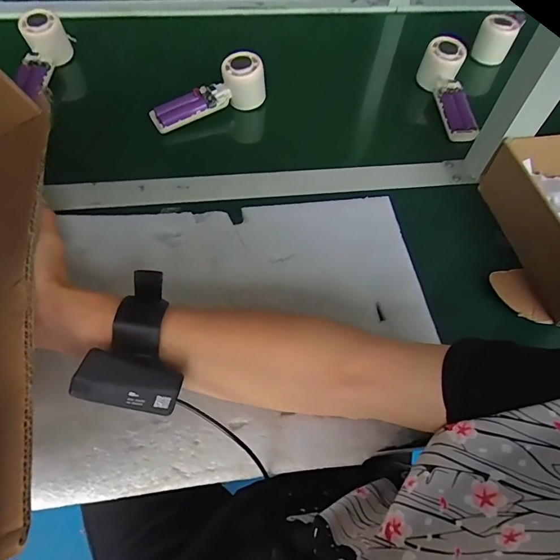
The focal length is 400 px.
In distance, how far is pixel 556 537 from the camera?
18.2cm

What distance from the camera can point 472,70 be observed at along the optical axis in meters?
0.66

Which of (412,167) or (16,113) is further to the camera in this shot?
(412,167)

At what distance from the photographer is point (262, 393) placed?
31.4 cm

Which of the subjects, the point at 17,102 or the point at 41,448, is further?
the point at 17,102

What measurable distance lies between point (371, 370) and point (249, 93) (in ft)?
1.44

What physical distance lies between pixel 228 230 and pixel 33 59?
1.355ft

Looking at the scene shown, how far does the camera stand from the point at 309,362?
0.30 m

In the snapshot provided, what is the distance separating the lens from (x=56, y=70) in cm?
61.5

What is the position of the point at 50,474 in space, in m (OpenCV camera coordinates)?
(-0.184, 0.155, 0.321)

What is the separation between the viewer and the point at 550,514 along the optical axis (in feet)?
0.64

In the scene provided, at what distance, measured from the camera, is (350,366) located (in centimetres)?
29.9

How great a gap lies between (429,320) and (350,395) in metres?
0.14

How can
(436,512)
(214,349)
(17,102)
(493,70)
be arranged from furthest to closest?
(493,70)
(17,102)
(214,349)
(436,512)

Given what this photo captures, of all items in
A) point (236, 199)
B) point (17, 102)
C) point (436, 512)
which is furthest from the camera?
point (236, 199)

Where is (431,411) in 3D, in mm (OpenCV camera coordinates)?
(101, 87, 266)

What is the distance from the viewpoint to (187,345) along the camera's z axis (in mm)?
311

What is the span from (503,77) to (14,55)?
830 mm

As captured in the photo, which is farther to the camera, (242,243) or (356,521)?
(242,243)

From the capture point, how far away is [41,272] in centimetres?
30.8

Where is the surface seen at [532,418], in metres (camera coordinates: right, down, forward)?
(0.138, 0.076, 0.221)

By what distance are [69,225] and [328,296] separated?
0.28 meters

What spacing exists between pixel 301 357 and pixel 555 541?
175mm
